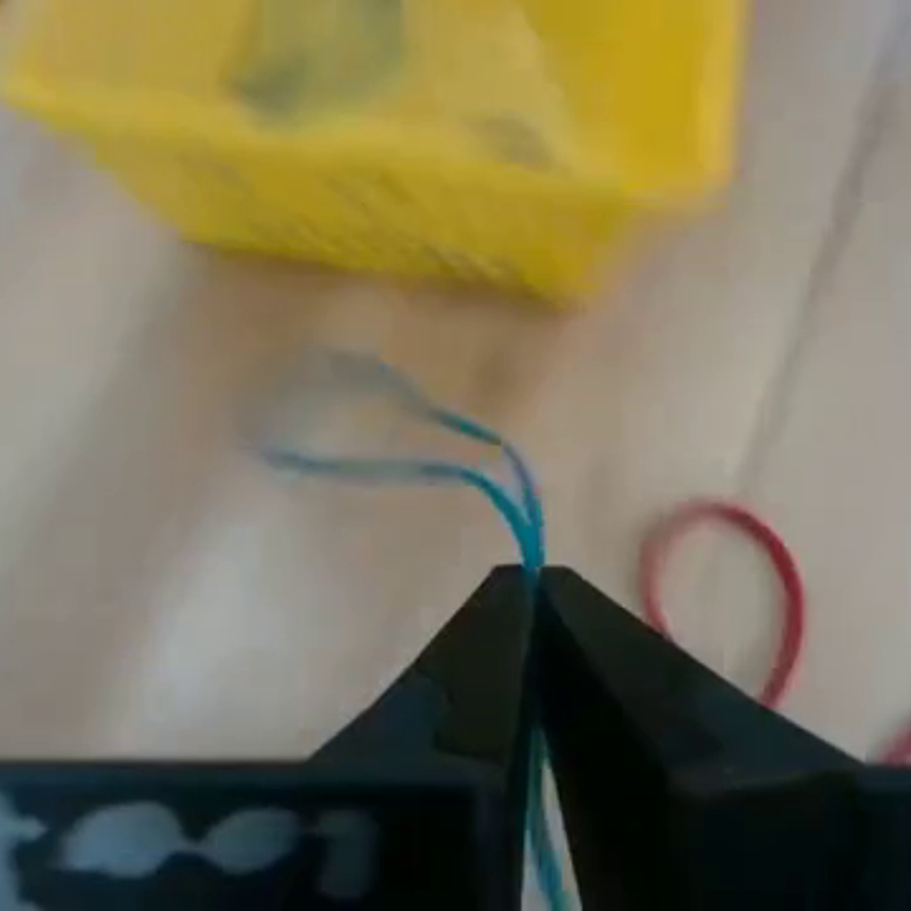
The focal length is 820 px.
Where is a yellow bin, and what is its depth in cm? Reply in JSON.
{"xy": [413, 137], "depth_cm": 12.5}
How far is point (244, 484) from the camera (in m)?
0.164
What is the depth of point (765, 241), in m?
0.181
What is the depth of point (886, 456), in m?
0.165
